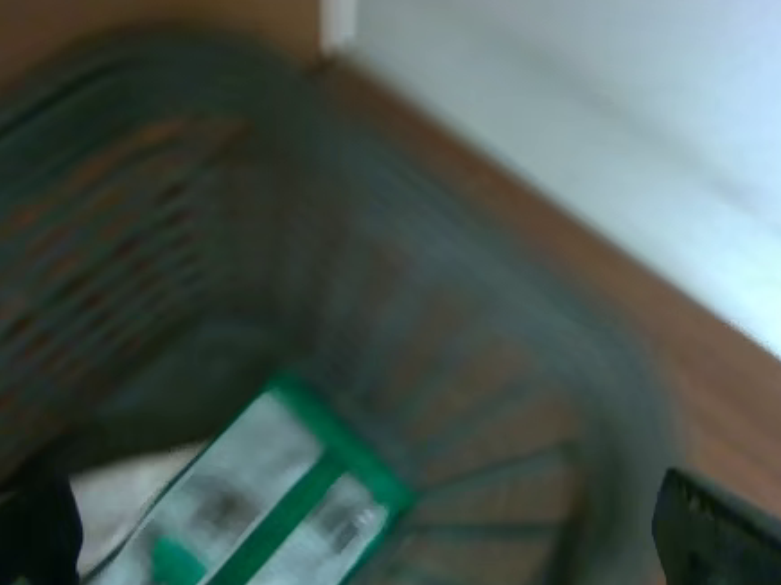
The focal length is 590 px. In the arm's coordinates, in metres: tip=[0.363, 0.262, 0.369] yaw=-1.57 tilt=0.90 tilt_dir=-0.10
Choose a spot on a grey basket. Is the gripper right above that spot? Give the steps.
Grey basket: at (151, 235)
Where the gripper would land: (306, 551)
Offset right in the image ≈ -0.099 m
Offset up in the image ≈ 0.158 m
Image right, in the arm's axes = (cos(yaw), sin(yaw)) = (cos(-1.57), sin(-1.57)) = (0.001, -1.000)
Image up, in the arm's axes = (-sin(yaw), cos(yaw)) = (1.000, 0.001)
Move = offset right · image right + offset up · image up = -0.099 · (0.001, -1.000) + 0.158 · (1.000, 0.001) = (0.158, 0.099) m
New position = tip + move = (0.363, 0.262) + (0.158, 0.099) = (0.521, 0.361) m
Length of the move = √(0.158² + 0.099²) = 0.186 m
Lined up (within 0.02 m)? 0.186 ≥ 0.02, so no
